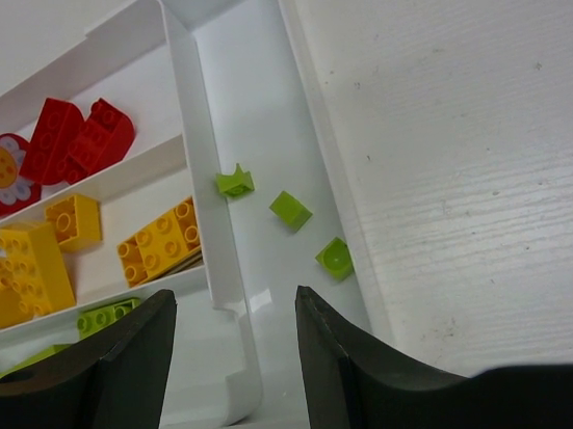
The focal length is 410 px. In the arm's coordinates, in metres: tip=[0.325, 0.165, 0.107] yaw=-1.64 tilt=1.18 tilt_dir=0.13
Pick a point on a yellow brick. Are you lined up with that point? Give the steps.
Yellow brick: pixel (35, 262)
Where the gripper would land, going straight down: (308, 313)
Gap right in the picture ≈ -0.165 m
Gap up in the picture ≈ 0.038 m
Picture right, in the arm's axes = (cos(yaw), sin(yaw)) = (cos(-1.64), sin(-1.64)) = (-0.069, -0.998)
Picture up, in the arm's axes = (-sin(yaw), cos(yaw)) = (0.998, -0.069)
Move = gap right · picture right + gap up · picture up = -0.165 · (-0.069, -0.998) + 0.038 · (0.998, -0.069) = (0.049, 0.162) m
New position = tip + move = (0.325, 0.165) + (0.049, 0.162) = (0.374, 0.327) m
Distance to move = √(0.049² + 0.162²) = 0.169 m
Lined up (within 0.02 m)? 0.169 ≥ 0.02, so no
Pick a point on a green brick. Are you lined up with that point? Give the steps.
Green brick: pixel (285, 207)
Where the gripper would land, going straight down: (308, 313)
Gap right in the picture ≈ -0.004 m
Gap up in the picture ≈ 0.055 m
Picture right, in the arm's axes = (cos(yaw), sin(yaw)) = (cos(-1.64), sin(-1.64)) = (-0.069, -0.998)
Picture up, in the arm's axes = (-sin(yaw), cos(yaw)) = (0.998, -0.069)
Move = gap right · picture right + gap up · picture up = -0.004 · (-0.069, -0.998) + 0.055 · (0.998, -0.069) = (0.055, 0.000) m
New position = tip + move = (0.325, 0.165) + (0.055, 0.000) = (0.380, 0.165) m
Distance to move = √(0.055² + 0.000²) = 0.055 m
Lined up (within 0.02 m)? 0.055 ≥ 0.02, so no
